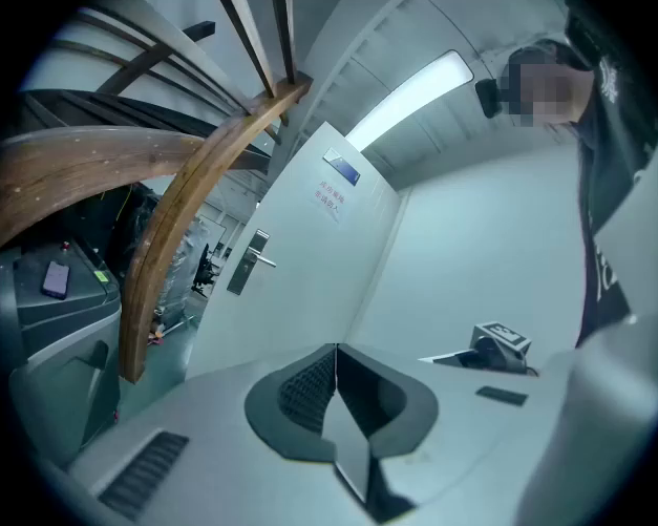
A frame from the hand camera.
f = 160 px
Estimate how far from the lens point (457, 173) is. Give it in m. The camera is 0.952 m from point (457, 173).
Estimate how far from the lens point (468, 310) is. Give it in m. The camera is 0.607 m from point (468, 310).
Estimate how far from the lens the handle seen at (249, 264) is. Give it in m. The camera is 0.783 m from the handle seen at (249, 264).
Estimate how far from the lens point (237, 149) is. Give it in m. The camera is 0.766 m from point (237, 149).
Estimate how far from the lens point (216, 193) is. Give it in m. The camera is 3.722 m from point (216, 193).
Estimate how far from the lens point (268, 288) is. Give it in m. The camera is 0.839 m from point (268, 288).
